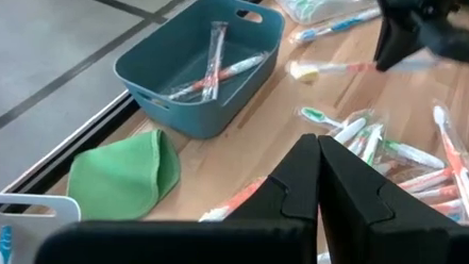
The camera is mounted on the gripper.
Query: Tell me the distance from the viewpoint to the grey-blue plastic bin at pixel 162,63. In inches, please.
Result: 18.4
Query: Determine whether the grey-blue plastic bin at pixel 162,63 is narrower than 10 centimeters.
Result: no
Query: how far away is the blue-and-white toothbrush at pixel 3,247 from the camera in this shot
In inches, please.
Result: 11.4
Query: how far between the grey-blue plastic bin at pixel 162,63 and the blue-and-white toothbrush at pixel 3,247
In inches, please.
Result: 10.2
